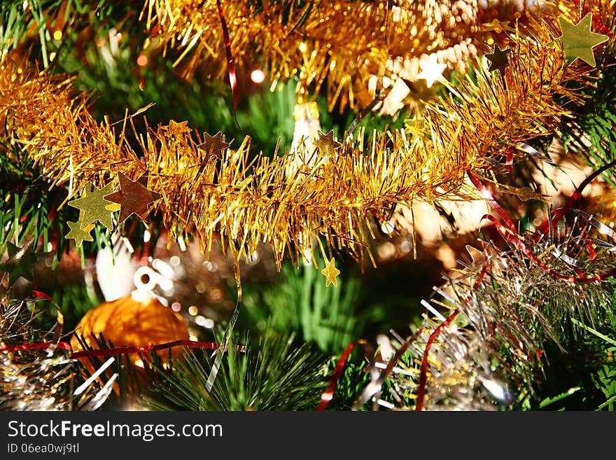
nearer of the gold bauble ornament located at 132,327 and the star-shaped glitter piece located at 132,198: star-shaped glitter piece
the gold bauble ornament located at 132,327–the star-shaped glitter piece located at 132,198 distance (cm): 8
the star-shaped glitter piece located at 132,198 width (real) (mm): 18
